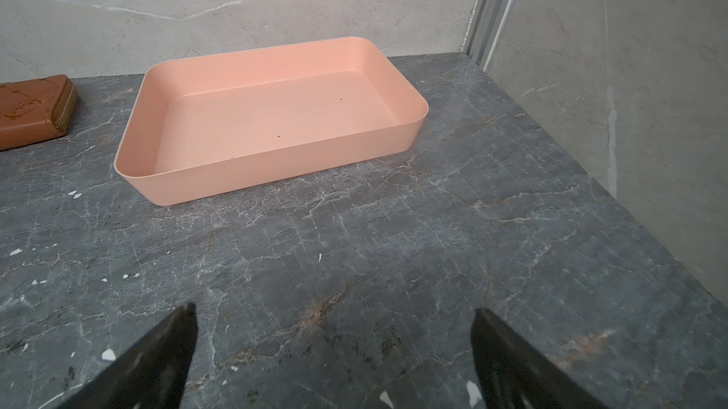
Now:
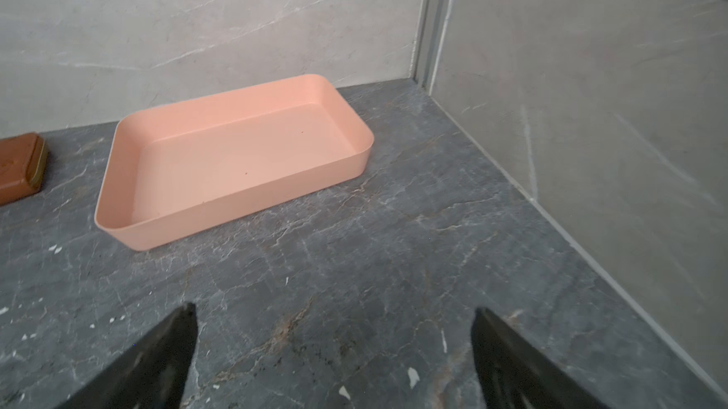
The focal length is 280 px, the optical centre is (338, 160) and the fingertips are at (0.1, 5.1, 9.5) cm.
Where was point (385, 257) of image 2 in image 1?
[437, 245]
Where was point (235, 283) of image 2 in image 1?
[261, 253]
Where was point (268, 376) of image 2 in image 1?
[295, 365]
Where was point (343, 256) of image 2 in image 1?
[386, 238]
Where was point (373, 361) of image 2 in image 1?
[422, 365]
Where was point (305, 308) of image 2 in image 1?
[340, 292]
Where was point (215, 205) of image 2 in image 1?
[242, 165]
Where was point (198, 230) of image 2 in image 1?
[224, 191]
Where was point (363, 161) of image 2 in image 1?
[412, 134]
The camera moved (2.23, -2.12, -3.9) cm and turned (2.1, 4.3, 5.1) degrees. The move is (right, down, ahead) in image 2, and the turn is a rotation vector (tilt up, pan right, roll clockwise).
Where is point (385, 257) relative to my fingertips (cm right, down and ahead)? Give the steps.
Same point in image 1: (437, 245)
Lens distortion: small
Without the rotation = (437, 245) rotated by (-2.1, -4.3, -5.1) degrees = (422, 246)
Disparity in x = 422 − 385 = 37 px
Pixels from centre = 422 − 338 = 84 px
Depth = (focal length × move right − pixels from centre × move ahead) / disparity = (280 × 2.23 − 84 × (-3.9)) / 37 = (624.4 − (-327.6)) / 37 = 952 / 37 = 25.7 cm
Right of the camera ≈ 4.4 cm
Down from the camera ≈ 8.3 cm
Offset = (right, down, depth) − fingertips = (4.4, 8.3, 25.7) − (0.1, 5.1, 9.5) = (4.3, 3.2, 16.2) cm
Would closing now pinch that exact spot? no
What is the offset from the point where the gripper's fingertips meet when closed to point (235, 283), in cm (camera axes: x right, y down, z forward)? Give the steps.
Same point in image 1: (261, 253)
Lens distortion: small, but non-square pixels can throw off triangulation
Depth by eye ≈ 24.8 cm
Right of the camera ≈ -9.1 cm
Down from the camera ≈ 10.2 cm
Offset = (right, down, depth) − fingertips = (-9.1, 10.2, 24.8) − (0.1, 5.1, 9.5) = (-9.2, 5.1, 15.3) cm
Would closing now pinch that exact spot? no
